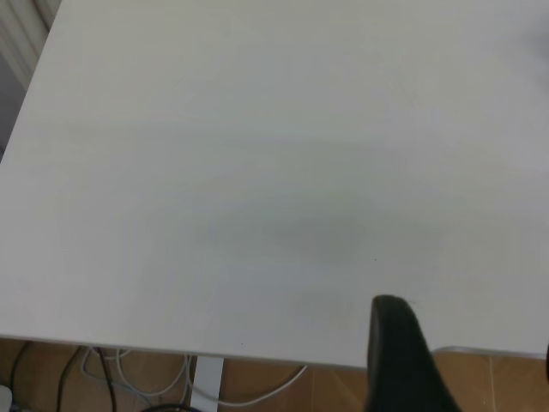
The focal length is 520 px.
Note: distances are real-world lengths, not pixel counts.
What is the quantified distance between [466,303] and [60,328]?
34.6 centimetres

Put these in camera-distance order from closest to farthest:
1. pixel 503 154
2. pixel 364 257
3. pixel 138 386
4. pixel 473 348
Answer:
pixel 473 348, pixel 364 257, pixel 503 154, pixel 138 386

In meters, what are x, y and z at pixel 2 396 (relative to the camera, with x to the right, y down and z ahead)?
(-0.611, 0.406, 1.163)

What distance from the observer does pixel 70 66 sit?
58.1 cm

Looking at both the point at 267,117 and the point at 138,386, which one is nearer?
the point at 267,117

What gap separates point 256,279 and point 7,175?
268 millimetres

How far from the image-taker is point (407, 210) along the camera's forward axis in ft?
1.629

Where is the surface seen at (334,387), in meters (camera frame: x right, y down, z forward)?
(0.127, 0.414, 1.246)

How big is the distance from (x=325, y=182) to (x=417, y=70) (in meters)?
0.174

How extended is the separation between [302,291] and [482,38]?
1.179ft

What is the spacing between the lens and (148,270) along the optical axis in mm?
471

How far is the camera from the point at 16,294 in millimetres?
462

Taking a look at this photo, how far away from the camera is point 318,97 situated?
1.833 feet

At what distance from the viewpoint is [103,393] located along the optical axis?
4.092 feet

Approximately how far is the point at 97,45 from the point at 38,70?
0.069m

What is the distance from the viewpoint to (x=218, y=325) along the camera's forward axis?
1.469ft

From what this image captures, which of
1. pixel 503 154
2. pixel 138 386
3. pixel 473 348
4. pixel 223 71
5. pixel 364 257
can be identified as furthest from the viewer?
pixel 138 386

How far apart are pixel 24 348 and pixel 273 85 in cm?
106.8

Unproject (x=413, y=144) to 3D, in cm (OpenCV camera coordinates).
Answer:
(13.4, -6.8, 53.0)

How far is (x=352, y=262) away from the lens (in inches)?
18.63

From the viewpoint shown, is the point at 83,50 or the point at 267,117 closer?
the point at 267,117

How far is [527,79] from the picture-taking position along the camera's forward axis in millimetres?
565

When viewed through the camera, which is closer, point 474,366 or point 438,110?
point 438,110
